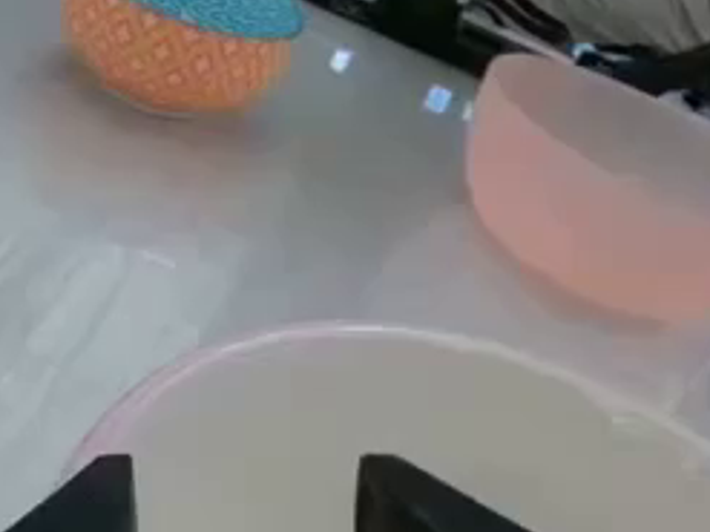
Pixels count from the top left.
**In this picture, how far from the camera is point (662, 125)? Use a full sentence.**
In this image, the depth of point (662, 125) is roughly 56.1 cm.

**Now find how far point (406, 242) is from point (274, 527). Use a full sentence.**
distance from point (274, 527) to point (406, 242) is roughly 24.0 cm

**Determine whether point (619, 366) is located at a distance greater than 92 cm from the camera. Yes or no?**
No

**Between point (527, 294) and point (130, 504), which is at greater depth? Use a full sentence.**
Depth comparison of point (527, 294) and point (130, 504): the farther is point (527, 294).

